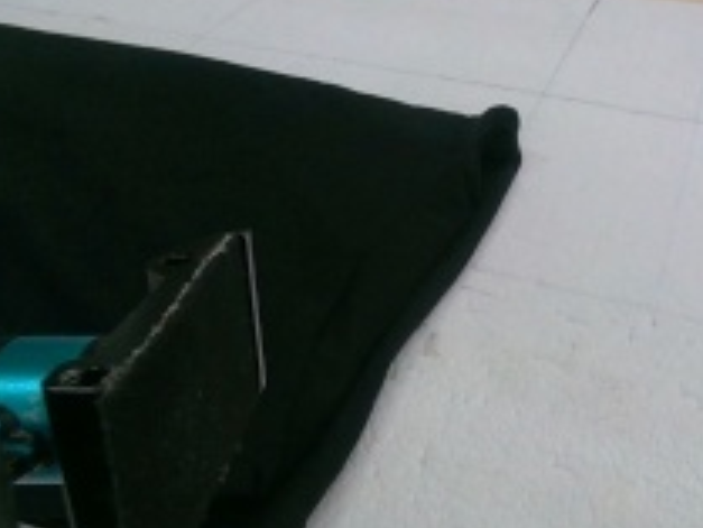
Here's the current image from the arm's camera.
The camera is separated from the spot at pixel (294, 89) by 35.5 centimeters.
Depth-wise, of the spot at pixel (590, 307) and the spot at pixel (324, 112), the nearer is the spot at pixel (590, 307).
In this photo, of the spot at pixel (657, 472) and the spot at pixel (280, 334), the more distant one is the spot at pixel (280, 334).
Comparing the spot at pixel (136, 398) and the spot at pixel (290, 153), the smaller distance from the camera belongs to the spot at pixel (136, 398).
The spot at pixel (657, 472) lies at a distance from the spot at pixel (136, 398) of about 16.7 centimeters.
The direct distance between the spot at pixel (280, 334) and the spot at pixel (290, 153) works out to 10.4 centimeters.
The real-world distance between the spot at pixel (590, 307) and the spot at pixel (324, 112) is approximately 15.8 centimeters.
